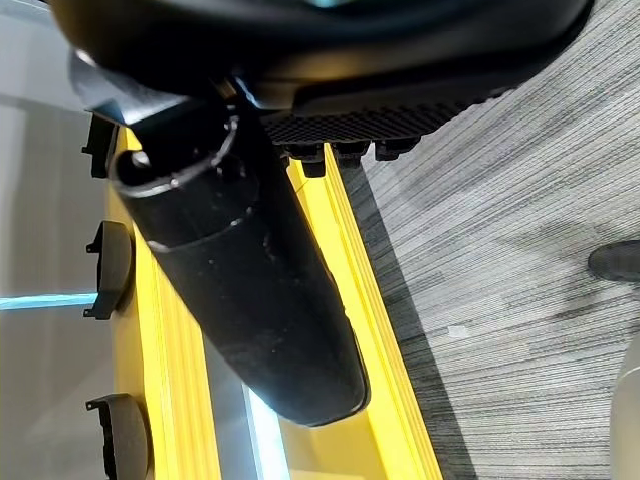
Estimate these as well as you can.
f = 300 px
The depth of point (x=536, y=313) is 63.4 cm.
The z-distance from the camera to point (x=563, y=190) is 61.4 cm.
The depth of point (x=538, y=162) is 65.1 cm.
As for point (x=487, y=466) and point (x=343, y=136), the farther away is point (x=487, y=466).
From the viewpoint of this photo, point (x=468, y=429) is 71.5 cm away.
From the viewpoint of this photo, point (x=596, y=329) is 56.0 cm away.
